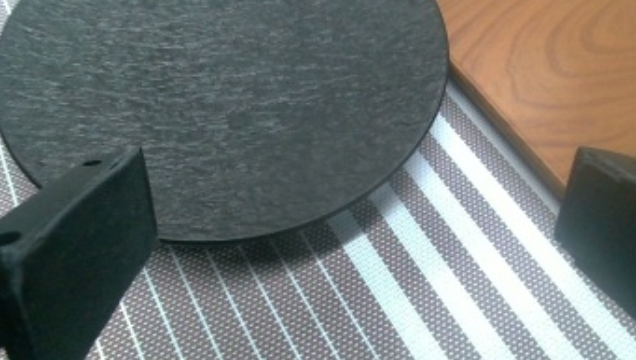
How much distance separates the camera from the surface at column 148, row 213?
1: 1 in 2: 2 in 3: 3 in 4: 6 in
3: 3 in
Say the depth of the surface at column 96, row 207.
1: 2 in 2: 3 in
2: 3 in
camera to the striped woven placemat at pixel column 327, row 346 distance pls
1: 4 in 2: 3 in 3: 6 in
3: 6 in
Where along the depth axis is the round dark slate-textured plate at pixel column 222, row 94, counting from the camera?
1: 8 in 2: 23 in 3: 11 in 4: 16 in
1: 8 in
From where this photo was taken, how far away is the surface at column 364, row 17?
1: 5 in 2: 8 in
2: 8 in
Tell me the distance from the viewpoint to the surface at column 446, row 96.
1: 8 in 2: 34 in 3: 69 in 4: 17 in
1: 8 in
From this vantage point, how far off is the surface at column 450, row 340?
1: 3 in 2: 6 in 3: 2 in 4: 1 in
2: 6 in
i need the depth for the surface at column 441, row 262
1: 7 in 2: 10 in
1: 7 in
